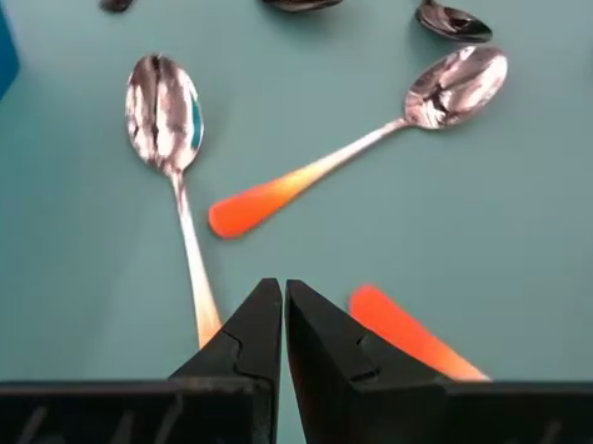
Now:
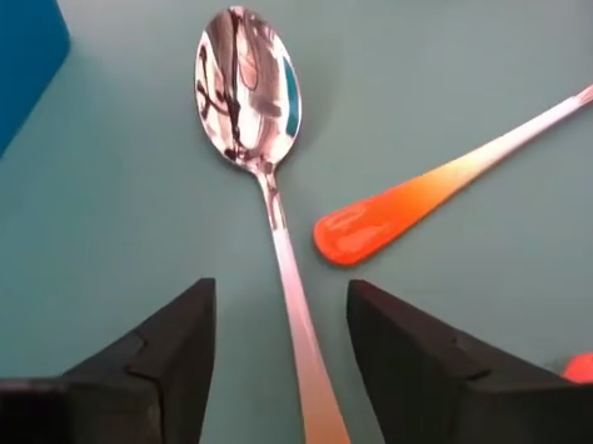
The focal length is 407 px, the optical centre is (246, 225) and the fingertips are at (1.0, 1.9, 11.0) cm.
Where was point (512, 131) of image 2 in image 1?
[340, 151]
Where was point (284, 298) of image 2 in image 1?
[187, 263]
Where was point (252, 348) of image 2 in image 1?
[166, 297]
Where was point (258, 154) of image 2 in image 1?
[170, 161]
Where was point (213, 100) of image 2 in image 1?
[140, 124]
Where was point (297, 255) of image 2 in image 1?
[197, 232]
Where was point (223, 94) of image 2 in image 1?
[147, 119]
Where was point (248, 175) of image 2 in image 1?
[163, 176]
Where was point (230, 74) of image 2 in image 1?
[153, 105]
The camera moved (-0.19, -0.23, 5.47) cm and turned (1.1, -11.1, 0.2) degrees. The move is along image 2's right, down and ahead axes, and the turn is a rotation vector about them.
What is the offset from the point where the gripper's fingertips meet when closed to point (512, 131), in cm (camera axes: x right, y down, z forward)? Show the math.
Same point in image 1: (340, 151)
Lens distortion: small
Without the rotation = (340, 151) rotated by (-1.1, 11.1, -0.2) degrees = (427, 154)
Disparity in x = 427 - 512 = -85 px
Pixels from centre = 427 - 246 = 181 px
Depth = (focal length * move right - pixels from centre * move ahead) / disparity = (407 * (-0.19) - 181 * 5.47) / (-85) = (-77.33 - 990.07) / (-85) = -1067.4 / (-85) = 12.6 cm
Right of the camera: about 8.4 cm
Down from the camera: about -2.9 cm
From the fingertips = (right, down, depth) - fingertips = (8.4, -2.9, 12.6) - (1.0, 1.9, 11.0) = (7.4, -4.8, 1.6) cm
Between the fingers? no
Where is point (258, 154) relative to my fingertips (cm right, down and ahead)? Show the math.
Same point in image 1: (170, 161)
Lens distortion: small
Without the rotation = (170, 161) rotated by (-1.1, 11.1, -0.2) degrees = (250, 170)
Disparity in y = 170 - 154 = 16 px
Pixels from centre = 170 - 225 = -55 px
Depth = (focal length * move down - pixels from centre * move ahead) / disparity = (407 * (-0.23) - (-55) * 5.47) / 16 = (-93.61 - (-300.85)) / 16 = 207.24 / 16 = 13.0 cm
Right of the camera = (x - centre x) * depth / focal length = (258 - 246) * 13.0 / 407 = 0.4 cm
Down from the camera = (y - centre y) * depth / focal length = (154 - 225) * 13.0 / 407 = -2.3 cm
From the fingertips = (right, down, depth) - fingertips = (0.4, -2.3, 13.0) - (1.0, 1.9, 11.0) = (-0.6, -4.2, 2.0) cm
Between the fingers? no
